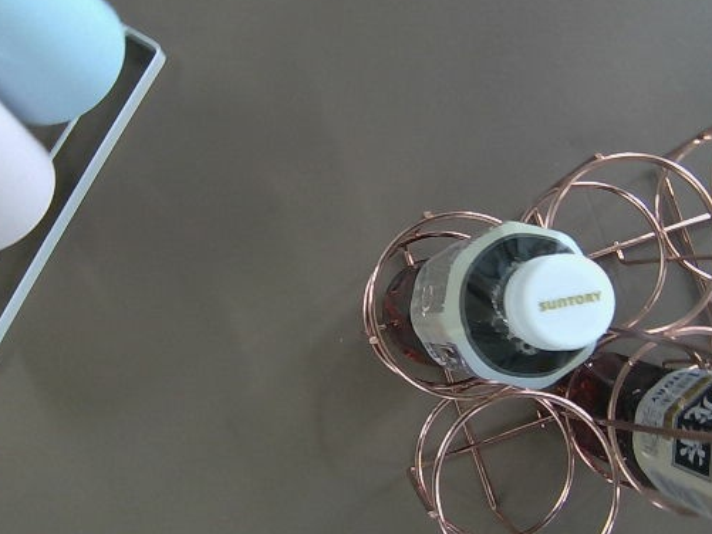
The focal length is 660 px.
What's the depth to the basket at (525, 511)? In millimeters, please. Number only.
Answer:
399
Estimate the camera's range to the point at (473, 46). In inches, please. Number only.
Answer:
16.9
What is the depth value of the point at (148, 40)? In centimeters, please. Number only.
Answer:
42.4
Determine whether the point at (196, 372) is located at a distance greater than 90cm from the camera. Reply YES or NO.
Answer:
NO
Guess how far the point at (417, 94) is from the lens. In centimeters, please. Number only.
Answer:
42.5
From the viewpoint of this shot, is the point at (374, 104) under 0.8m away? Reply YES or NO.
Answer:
YES
